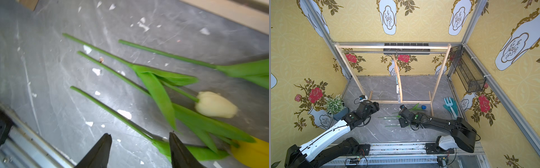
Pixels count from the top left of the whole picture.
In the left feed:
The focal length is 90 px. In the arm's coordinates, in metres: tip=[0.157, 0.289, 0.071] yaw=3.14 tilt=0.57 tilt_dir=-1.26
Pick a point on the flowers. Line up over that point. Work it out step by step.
Flowers: pixel (152, 87)
Going straight down, the gripper lands at: (145, 120)
Offset right in the picture ≈ 0.013 m
Offset up in the picture ≈ 0.051 m
Picture right, in the arm's axes = (cos(yaw), sin(yaw)) = (cos(3.14), sin(3.14)) = (-1.000, 0.002)
Picture up, in the arm's axes = (-sin(yaw), cos(yaw)) = (-0.002, -1.000)
Move = offset right × picture right + offset up × picture up = 0.013 × (-1.000, 0.002) + 0.051 × (-0.002, -1.000) = (-0.013, -0.051) m
Target = tip + move = (0.157, 0.289) + (-0.013, -0.051) = (0.144, 0.238) m
Distance to move = √((-0.013)² + (-0.051)²) = 0.053 m
Lined up before the move (within 0.02 m)? 0.053 ≥ 0.02, so no
